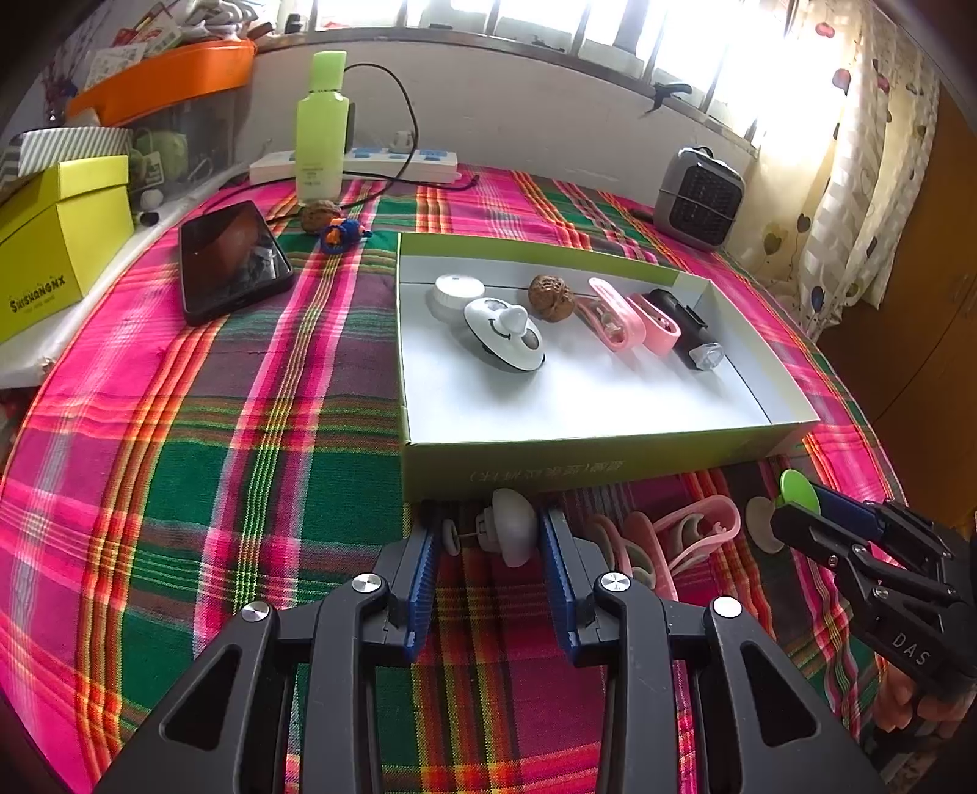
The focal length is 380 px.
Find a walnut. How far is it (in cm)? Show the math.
Pixel: (551, 298)
Edge pixels: (536, 276), (565, 319)
Size in pixels = √((565 − 536)² + (319 − 276)²) = 52 px
Actual size ≈ 3.0 cm
Depth = focal length × actual size / size in pixels = 380 × 3.0 / 52 = 21.9 cm
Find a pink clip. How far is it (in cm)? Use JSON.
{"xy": [612, 318], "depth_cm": 20.7}
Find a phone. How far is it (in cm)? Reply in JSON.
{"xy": [232, 260], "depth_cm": 19.2}
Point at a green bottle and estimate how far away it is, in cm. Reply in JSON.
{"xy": [320, 116], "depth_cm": 22.1}
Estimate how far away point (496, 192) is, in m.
0.38
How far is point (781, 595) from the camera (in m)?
0.13
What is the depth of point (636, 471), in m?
0.14
